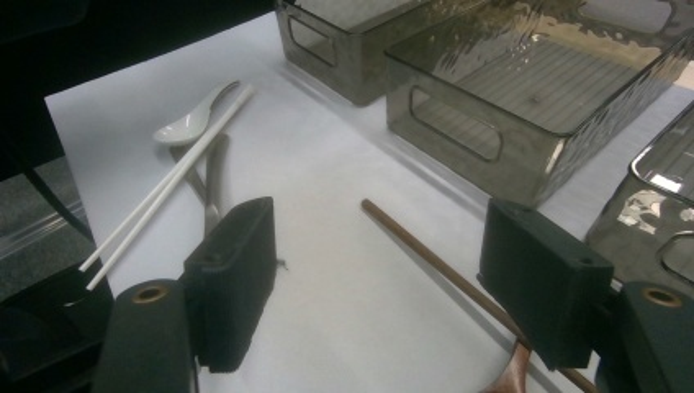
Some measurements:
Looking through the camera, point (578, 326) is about 0.071 metres away.
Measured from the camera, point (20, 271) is 1.078 metres away.
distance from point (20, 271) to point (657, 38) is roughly 1.537 metres
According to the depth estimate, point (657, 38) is 0.344 metres from the camera.
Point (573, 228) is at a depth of 0.249 metres.
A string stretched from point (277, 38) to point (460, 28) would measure 0.255 metres.
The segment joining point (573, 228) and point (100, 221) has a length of 0.368 metres.
